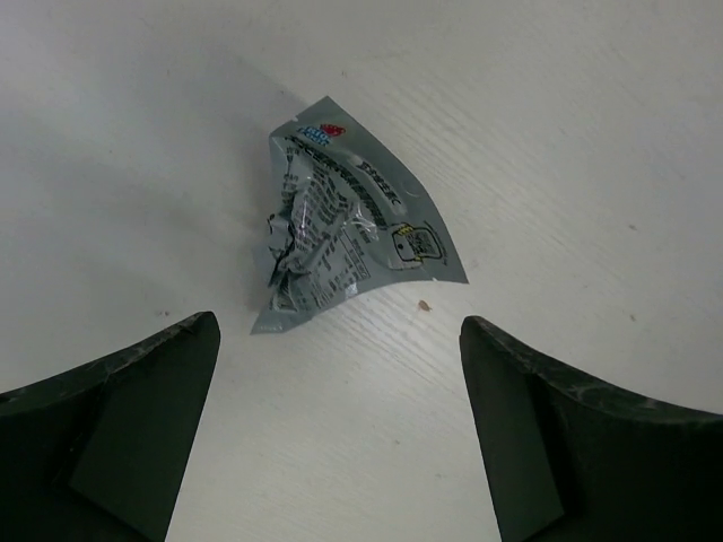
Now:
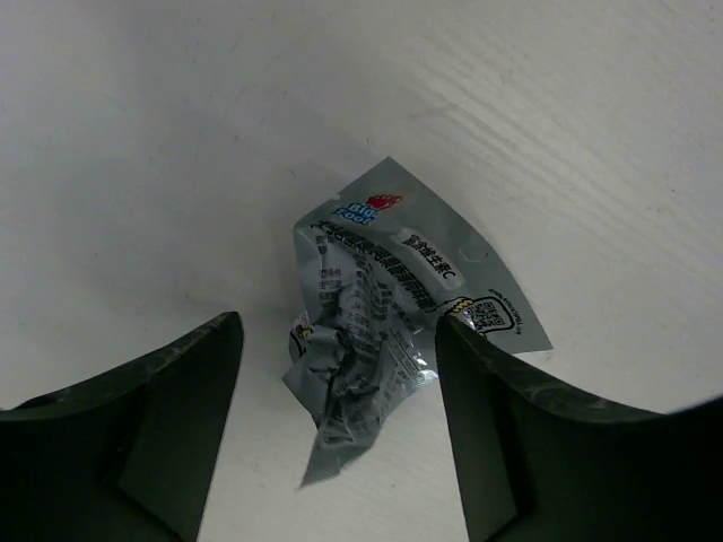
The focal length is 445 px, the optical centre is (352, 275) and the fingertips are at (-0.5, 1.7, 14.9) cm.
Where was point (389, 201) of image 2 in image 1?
[336, 130]
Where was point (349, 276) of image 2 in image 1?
[303, 182]
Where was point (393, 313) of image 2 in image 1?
[351, 223]
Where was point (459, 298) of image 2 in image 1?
[403, 223]
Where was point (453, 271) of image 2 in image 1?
[399, 200]
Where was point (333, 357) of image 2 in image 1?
[285, 242]
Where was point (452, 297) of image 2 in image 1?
[398, 221]
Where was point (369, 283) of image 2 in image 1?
[325, 193]
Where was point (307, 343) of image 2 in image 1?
[273, 228]
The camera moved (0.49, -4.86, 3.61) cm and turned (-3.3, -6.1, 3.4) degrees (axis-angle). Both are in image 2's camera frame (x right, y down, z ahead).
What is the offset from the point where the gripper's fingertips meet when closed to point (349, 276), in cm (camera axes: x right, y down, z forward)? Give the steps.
In image 1: (303, 182)
Lens distortion: small
Corrected for the turn = (303, 182) rotated by (3.3, 6.1, -3.4) degrees = (344, 157)
Disparity in y = 157 - 276 = -119 px
Pixels from centre = 157 - 275 = -118 px
Depth = (focal length · move down - pixels from centre · move ahead) / disparity = (445 · (-4.86) - (-118) · 3.61) / (-119) = (-2162.7 - (-425.98)) / (-119) = -1736.72 / (-119) = 14.6 cm
Right of the camera = (x - centre x) · depth / focal length = (349 - 352) · 14.6 / 445 = -0.1 cm
Down from the camera = (y - centre y) · depth / focal length = (276 - 275) · 14.6 / 445 = 0.0 cm
Offset = (right, down, depth) - fingertips = (-0.1, 0.0, 14.6) - (-0.5, 1.7, 14.9) = (0.4, -1.7, -0.3) cm
Is that point where the fingertips would close? maybe
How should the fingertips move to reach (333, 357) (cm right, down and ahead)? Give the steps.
In image 1: (285, 242)
Lens distortion: small
Corrected for the turn = (285, 242) rotated by (3.3, 6.1, -3.4) degrees = (330, 219)
Disparity in y = 219 - 357 = -138 px
Pixels from centre = 219 - 275 = -56 px
Depth = (focal length · move down - pixels from centre · move ahead) / disparity = (445 · (-4.86) - (-56) · 3.61) / (-138) = (-2162.7 - (-202.16)) / (-138) = -1960.54 / (-138) = 14.2 cm
Right of the camera = (x - centre x) · depth / focal length = (333 - 352) · 14.2 / 445 = -0.6 cm
Down from the camera = (y - centre y) · depth / focal length = (357 - 275) · 14.2 / 445 = 2.6 cm
Offset = (right, down, depth) - fingertips = (-0.6, 2.6, 14.2) - (-0.5, 1.7, 14.9) = (-0.1, 0.9, -0.7) cm
Is that point where the fingertips would close? yes
